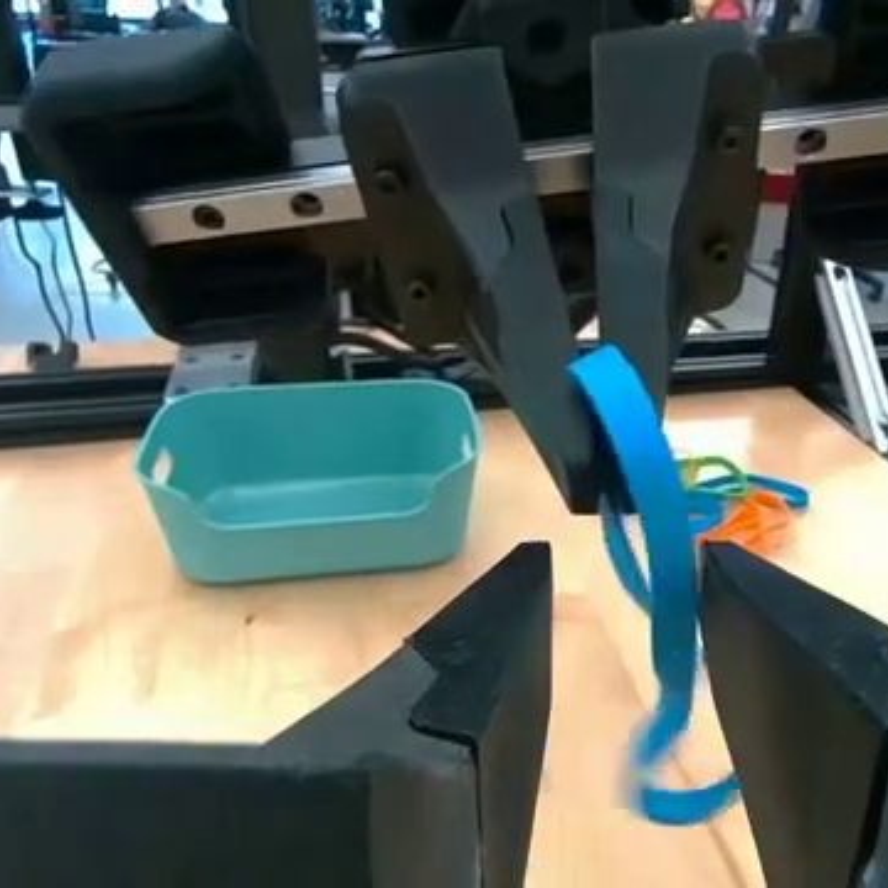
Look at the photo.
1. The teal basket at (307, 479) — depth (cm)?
43.6
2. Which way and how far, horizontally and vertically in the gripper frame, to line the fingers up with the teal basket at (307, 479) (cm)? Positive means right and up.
(-14.8, -10.8)
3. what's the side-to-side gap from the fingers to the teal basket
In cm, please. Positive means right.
-14.8
